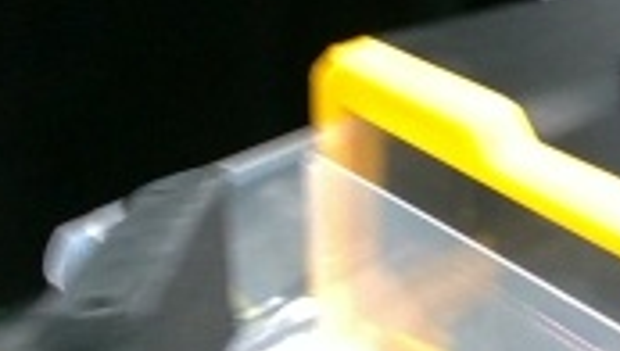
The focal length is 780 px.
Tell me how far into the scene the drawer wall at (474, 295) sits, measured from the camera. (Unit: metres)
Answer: 0.190 metres
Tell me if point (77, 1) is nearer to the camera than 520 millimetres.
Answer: no
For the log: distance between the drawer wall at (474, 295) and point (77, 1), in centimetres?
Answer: 116.4 centimetres
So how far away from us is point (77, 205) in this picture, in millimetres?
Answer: 1413 millimetres
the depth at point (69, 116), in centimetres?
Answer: 132.5 centimetres
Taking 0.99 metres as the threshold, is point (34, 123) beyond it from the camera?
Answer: yes
